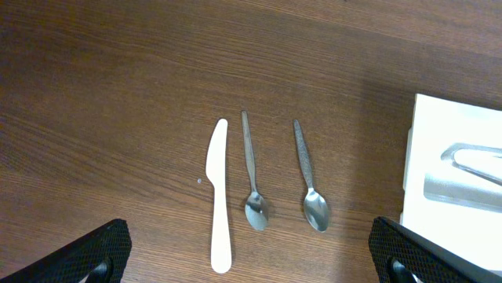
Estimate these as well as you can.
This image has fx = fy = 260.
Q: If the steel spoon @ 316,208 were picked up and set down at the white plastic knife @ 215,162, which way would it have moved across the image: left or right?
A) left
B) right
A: A)
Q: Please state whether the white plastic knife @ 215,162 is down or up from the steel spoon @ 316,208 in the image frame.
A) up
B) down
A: A)
